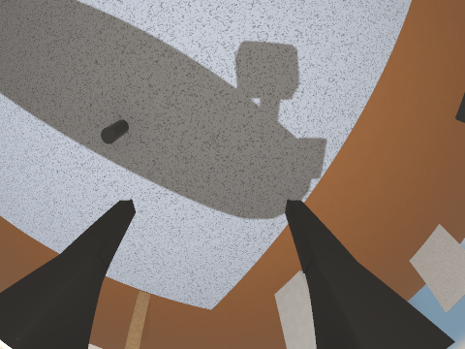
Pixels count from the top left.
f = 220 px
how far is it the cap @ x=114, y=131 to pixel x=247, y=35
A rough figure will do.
14 centimetres
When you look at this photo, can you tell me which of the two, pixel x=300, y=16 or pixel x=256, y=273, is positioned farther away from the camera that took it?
pixel x=256, y=273
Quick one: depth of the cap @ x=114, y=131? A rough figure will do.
16 centimetres
